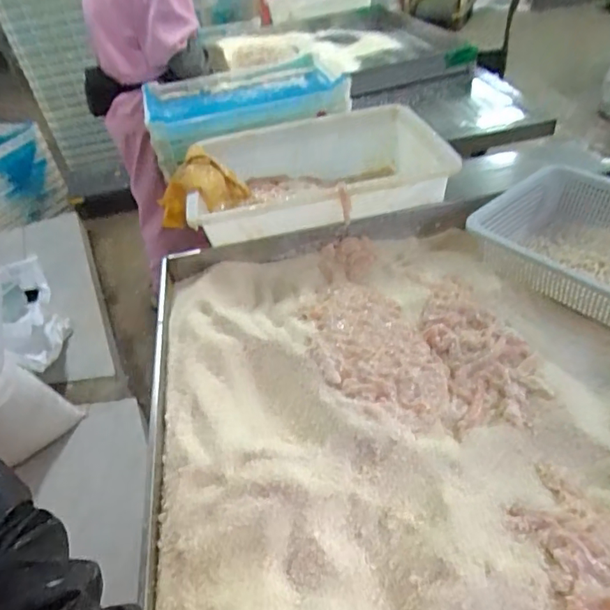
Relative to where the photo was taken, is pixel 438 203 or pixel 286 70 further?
pixel 286 70

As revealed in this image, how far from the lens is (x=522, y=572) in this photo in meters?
0.51

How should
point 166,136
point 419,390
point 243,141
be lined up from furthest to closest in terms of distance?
1. point 166,136
2. point 243,141
3. point 419,390

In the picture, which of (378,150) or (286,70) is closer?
(378,150)

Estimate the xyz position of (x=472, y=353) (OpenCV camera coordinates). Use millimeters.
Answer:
(248, 72, 744)

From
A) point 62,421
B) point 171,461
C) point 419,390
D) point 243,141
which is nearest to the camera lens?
point 171,461

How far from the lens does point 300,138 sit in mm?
1219

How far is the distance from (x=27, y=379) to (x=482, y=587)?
155.7 centimetres

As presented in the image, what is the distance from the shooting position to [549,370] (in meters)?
0.70

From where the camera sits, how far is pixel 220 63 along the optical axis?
2.17m

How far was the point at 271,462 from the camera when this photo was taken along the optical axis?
1.987 ft

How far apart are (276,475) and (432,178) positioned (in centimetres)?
62.4

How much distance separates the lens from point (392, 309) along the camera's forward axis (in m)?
0.82

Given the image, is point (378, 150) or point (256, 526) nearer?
point (256, 526)

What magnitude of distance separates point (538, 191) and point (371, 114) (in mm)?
451

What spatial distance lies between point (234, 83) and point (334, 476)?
63.99 inches

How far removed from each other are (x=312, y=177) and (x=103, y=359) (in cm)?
135.1

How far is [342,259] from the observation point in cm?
96.4

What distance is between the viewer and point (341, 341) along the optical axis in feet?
2.51

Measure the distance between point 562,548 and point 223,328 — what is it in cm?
55.0

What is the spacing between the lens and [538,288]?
33.41 inches

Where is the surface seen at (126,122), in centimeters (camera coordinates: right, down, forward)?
(-64.4, -65.8, 187.9)

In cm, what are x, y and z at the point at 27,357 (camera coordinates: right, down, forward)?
(-89.3, 16.9, 163.5)
